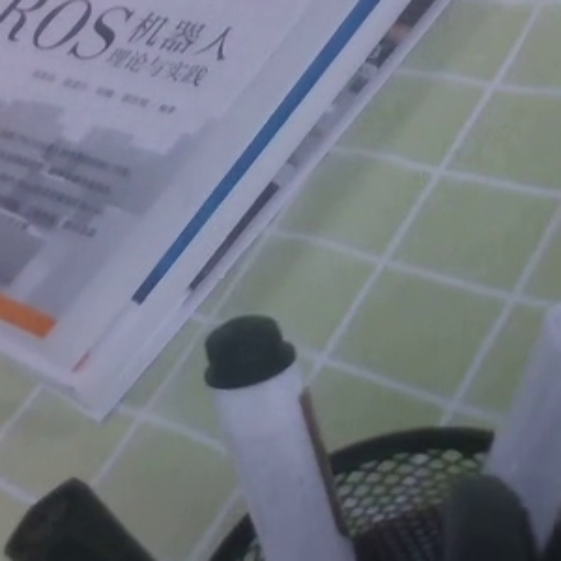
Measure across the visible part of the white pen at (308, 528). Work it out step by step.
Real size ≈ 1.4 cm
Edges: (260, 544), (340, 518)
Size in the image = √((340 - 260)² + (544 - 518)²) = 84 px
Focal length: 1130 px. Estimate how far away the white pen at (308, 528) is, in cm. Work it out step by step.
Depth = focal length · real size / size in the image = 1130 · 1.4 / 84 = 18.8 cm
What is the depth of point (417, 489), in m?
0.213
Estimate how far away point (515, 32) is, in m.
0.406
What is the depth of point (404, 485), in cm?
21.2
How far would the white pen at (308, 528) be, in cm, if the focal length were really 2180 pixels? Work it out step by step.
Depth = focal length · real size / size in the image = 2180 · 1.4 / 84 = 36.3 cm
